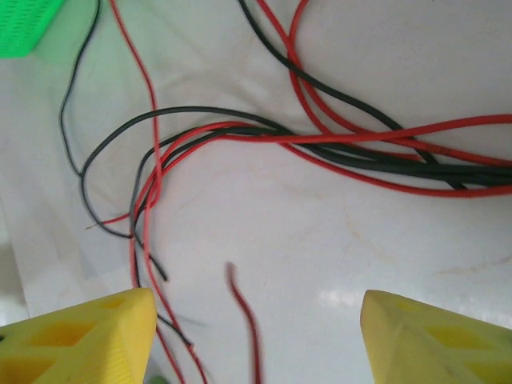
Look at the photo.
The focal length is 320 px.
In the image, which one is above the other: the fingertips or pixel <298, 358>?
the fingertips
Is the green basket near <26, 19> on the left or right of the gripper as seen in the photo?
left
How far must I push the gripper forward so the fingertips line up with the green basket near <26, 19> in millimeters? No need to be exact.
235
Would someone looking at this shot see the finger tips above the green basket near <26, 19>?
no
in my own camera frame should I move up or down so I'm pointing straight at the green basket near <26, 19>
up
